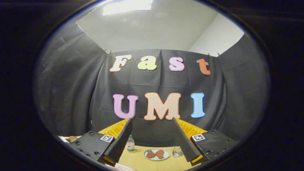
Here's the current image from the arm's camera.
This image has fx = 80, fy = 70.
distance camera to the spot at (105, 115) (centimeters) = 66.6
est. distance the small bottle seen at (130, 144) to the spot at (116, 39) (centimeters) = 232.7
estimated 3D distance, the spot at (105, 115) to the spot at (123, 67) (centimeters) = 63.7
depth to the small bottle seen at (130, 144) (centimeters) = 38.2
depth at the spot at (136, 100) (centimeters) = 69.2
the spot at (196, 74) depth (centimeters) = 70.5
